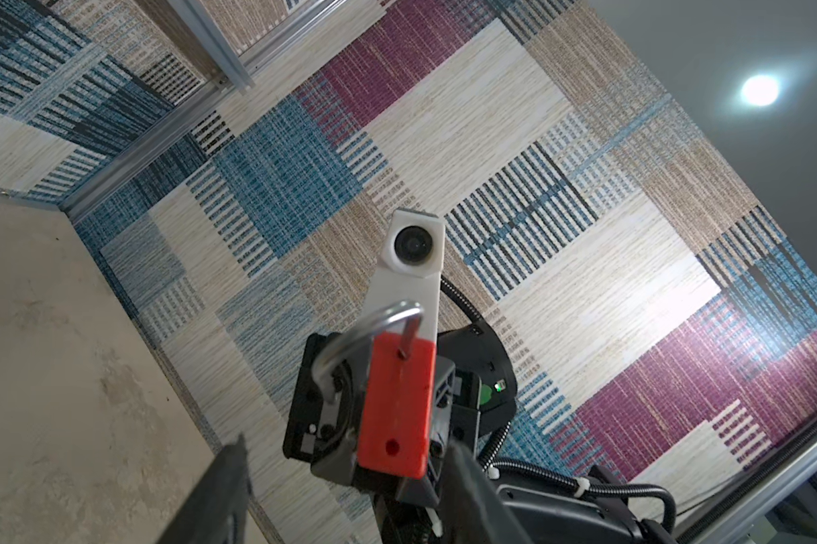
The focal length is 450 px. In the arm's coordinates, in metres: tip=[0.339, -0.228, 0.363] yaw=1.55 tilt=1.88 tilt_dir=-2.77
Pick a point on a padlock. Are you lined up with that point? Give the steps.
Padlock: at (397, 408)
Spot straight below the gripper: below the image
Error right in the image ≈ 0.016 m
Error up in the image ≈ 0.049 m
Image right, in the arm's axes = (cos(yaw), sin(yaw)) = (cos(1.55), sin(1.55)) = (0.021, 1.000)
Image up, in the arm's axes = (-sin(yaw), cos(yaw)) = (-1.000, 0.021)
Move = error right × image right + error up × image up = 0.016 × (0.021, 1.000) + 0.049 × (-1.000, 0.021) = (-0.049, 0.017) m
New position = tip + move = (0.339, -0.228) + (-0.049, 0.017) = (0.290, -0.211) m
Length of the move = √((-0.049)² + 0.017²) = 0.052 m
Lined up (within 0.02 m)? 0.052 ≥ 0.02, so no
